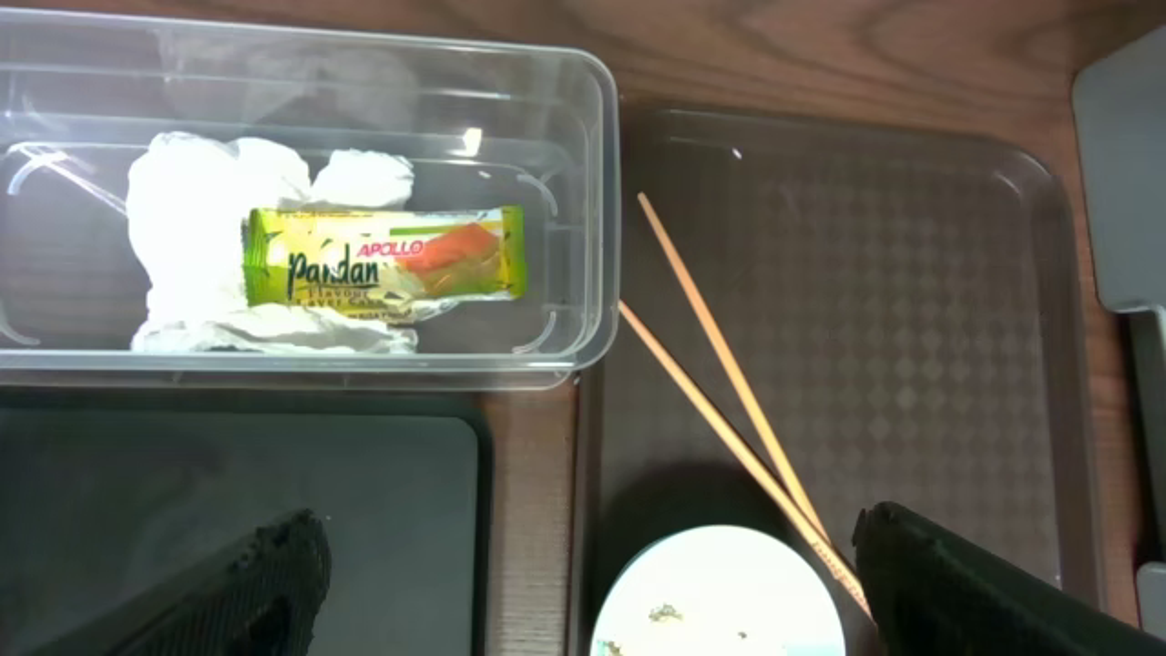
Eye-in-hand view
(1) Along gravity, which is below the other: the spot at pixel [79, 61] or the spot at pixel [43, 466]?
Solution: The spot at pixel [43, 466].
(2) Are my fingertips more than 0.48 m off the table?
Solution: No.
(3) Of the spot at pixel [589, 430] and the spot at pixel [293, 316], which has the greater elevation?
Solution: The spot at pixel [293, 316].
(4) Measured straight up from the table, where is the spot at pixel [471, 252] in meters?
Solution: 0.026 m.
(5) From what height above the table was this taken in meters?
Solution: 0.323 m.
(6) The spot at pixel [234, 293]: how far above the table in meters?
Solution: 0.043 m.
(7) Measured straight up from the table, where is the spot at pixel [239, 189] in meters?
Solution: 0.049 m.
